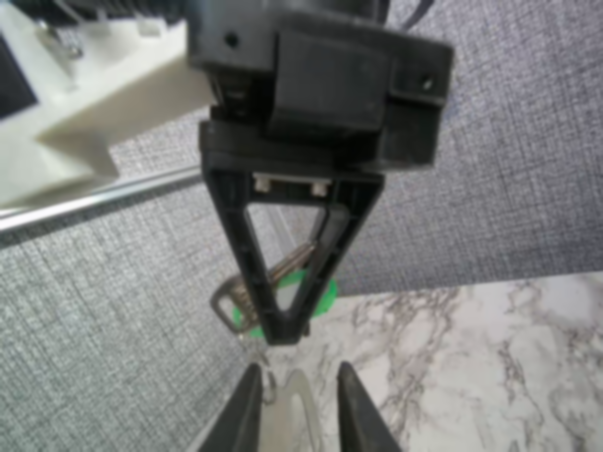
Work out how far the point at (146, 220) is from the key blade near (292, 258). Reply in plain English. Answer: My estimate is 0.542 m.
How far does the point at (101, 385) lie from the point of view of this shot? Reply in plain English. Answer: I'd say 0.427 m.
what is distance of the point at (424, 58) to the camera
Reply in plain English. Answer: It's roughly 0.062 m from the lens.
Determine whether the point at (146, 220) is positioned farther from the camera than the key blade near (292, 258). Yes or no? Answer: yes
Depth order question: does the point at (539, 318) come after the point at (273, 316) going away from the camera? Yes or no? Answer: yes
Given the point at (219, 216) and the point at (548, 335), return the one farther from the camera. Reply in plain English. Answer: The point at (548, 335) lies farther out.
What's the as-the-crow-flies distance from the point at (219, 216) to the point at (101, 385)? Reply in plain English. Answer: Roughly 0.536 m in a straight line.
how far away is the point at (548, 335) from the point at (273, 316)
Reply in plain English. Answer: I get 0.443 m.
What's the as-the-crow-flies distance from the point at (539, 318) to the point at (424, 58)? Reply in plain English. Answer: 0.487 m
